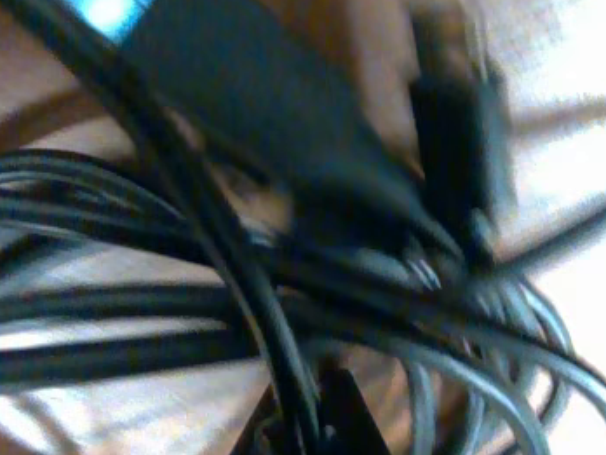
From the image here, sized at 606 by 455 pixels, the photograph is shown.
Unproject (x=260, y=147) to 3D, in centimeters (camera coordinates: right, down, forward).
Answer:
(-0.5, -1.0, 7.3)

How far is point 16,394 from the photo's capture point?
0.09 meters

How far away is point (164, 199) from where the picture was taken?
0.07m

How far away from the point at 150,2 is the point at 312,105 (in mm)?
22

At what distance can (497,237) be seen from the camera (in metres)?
0.09

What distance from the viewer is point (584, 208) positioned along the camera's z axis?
0.09 metres

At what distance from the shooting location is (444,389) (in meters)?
0.10

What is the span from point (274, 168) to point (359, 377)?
43 millimetres

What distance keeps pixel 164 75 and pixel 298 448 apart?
47mm

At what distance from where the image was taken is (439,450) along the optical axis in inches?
4.37

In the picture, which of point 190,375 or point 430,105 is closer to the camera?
point 430,105

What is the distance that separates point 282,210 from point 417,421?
5.1 cm

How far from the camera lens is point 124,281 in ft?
0.27

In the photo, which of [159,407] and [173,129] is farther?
[159,407]

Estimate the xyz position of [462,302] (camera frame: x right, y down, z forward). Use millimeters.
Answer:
(25, 12, 89)

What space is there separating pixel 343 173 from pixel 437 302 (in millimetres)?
26

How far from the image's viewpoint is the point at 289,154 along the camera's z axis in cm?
7.4

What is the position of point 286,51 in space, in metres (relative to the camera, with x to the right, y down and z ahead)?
(-0.002, -0.021, 0.067)

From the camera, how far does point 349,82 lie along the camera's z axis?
0.07 metres

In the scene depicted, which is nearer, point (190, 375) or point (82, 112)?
point (82, 112)
